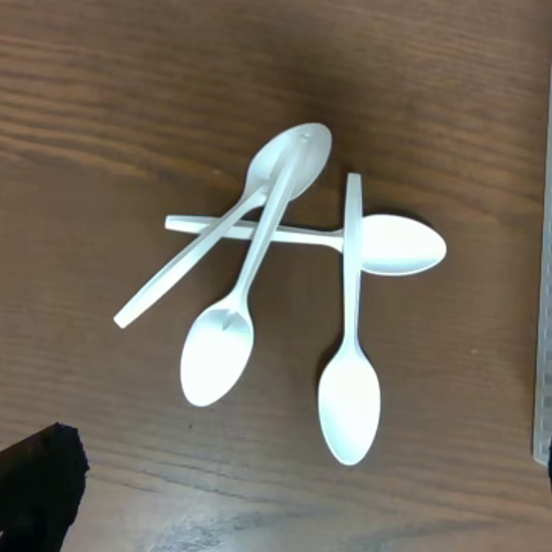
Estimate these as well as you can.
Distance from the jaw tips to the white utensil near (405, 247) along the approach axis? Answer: 20.8 cm.
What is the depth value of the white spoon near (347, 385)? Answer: Looks like 28.4 cm.
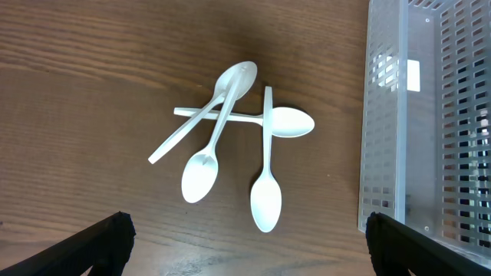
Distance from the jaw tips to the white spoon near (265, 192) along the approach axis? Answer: 15.8 cm.
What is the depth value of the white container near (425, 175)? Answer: Looks like 31.8 cm.
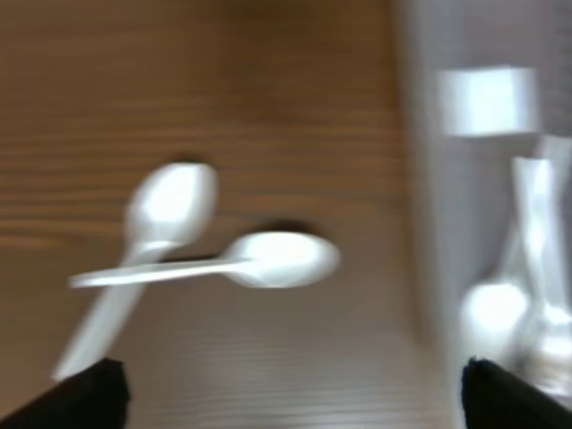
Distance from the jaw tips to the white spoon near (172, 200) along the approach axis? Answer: 20.5 cm.
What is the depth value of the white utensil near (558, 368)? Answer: Looks like 31.7 cm.
